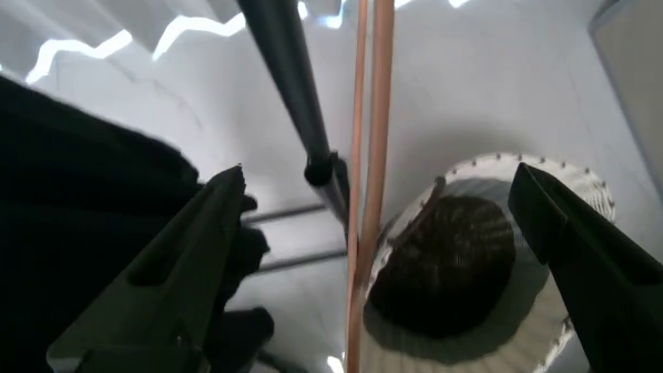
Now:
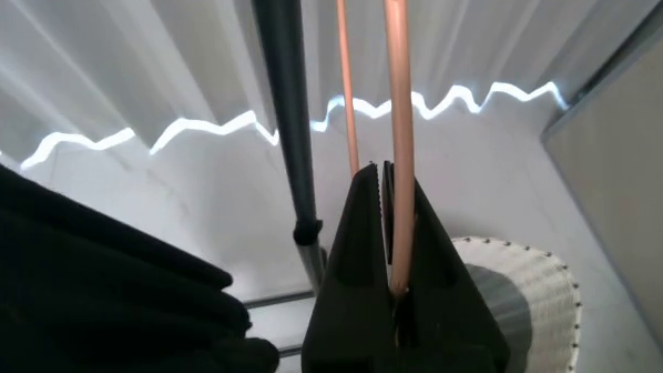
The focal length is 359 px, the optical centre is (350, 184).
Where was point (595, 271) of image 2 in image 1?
[630, 178]
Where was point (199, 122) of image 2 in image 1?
[199, 20]
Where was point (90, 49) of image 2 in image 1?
out of view
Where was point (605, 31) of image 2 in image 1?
out of view
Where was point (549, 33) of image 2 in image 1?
out of view
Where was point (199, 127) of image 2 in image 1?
[200, 27]
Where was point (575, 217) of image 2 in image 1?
[617, 119]
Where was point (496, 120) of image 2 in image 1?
[538, 5]
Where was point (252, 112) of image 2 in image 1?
hidden
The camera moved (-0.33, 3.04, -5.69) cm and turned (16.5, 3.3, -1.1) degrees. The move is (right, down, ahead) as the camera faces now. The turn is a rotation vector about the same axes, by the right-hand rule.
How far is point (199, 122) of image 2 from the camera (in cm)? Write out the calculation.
Same point in image 1: (199, 20)
Lens distortion: small
With the camera's turn undone = (199, 20) rotated by (-16.5, -3.3, 1.1) degrees = (190, 128)
Disparity in x = 190 − 199 = -9 px, too small to triangulate
Depth by eye ≈ 123.6 cm
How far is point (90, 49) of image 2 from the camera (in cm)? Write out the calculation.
Same point in image 1: out of view, so can't triangulate
Depth by eye ≈ 88.0 cm
